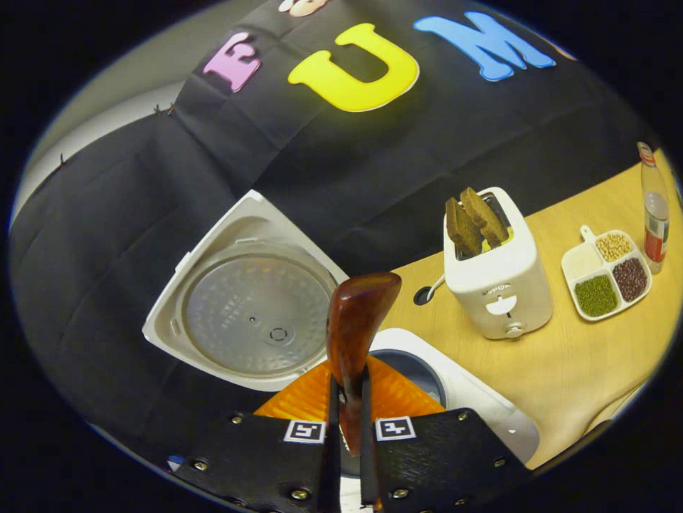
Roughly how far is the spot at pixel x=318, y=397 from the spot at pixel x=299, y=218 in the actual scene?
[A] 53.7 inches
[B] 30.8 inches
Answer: B
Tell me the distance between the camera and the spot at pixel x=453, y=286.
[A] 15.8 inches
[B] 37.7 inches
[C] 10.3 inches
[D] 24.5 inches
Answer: C
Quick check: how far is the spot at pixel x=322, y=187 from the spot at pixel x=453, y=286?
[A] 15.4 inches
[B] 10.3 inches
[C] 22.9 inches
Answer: C
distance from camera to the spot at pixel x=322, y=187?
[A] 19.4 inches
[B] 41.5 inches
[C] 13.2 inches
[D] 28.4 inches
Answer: D
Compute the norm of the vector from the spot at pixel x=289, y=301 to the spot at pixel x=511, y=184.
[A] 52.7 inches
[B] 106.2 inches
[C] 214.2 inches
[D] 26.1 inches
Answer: D
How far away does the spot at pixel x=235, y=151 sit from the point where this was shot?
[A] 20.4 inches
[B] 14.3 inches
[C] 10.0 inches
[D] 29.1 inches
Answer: D
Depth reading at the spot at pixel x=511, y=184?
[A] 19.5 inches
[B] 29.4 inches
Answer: A
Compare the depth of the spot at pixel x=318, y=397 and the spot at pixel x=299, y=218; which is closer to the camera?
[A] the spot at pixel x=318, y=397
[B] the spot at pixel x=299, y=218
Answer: A
